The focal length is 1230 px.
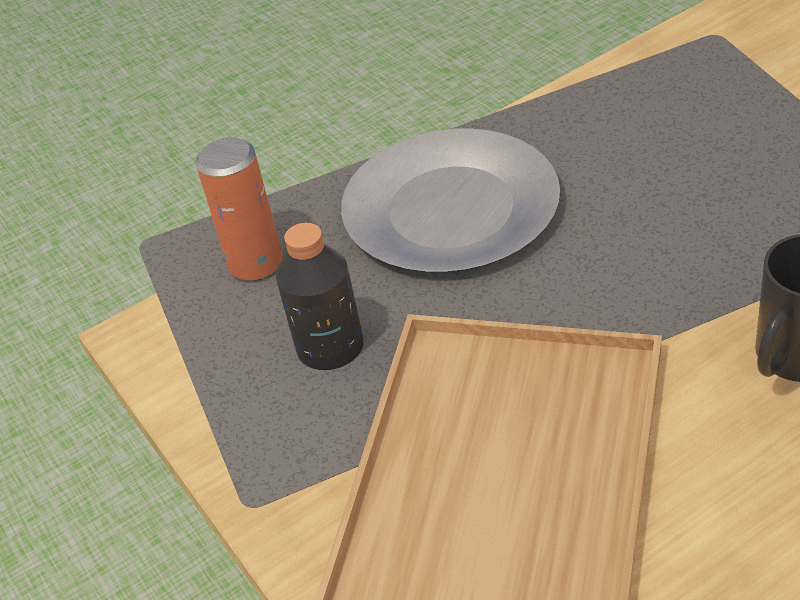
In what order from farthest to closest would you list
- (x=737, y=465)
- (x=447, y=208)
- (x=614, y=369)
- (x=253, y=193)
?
(x=447, y=208)
(x=253, y=193)
(x=614, y=369)
(x=737, y=465)

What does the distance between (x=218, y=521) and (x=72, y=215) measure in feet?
4.708

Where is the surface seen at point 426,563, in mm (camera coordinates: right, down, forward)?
(20, 194, 907)

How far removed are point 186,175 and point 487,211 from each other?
1254 mm

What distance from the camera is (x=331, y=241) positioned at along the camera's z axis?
3.874ft

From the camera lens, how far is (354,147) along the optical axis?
231.7 centimetres

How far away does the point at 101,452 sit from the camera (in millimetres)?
1860

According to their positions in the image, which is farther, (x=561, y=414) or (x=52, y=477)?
(x=52, y=477)

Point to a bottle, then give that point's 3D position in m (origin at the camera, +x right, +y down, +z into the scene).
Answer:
(318, 300), at (-0.066, 0.000, 1.004)

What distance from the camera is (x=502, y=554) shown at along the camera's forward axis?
90.5 cm

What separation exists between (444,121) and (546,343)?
1345 millimetres

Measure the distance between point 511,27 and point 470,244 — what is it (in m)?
1.490

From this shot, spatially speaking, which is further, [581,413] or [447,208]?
[447,208]

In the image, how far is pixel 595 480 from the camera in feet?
3.086

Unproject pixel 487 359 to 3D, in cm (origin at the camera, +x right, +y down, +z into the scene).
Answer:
(7.4, 5.0, 104.3)

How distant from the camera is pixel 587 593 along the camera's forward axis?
2.863 feet

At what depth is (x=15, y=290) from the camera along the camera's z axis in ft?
7.057

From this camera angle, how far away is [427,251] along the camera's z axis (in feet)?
3.745

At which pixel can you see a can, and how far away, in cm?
(239, 208), 108.9 cm
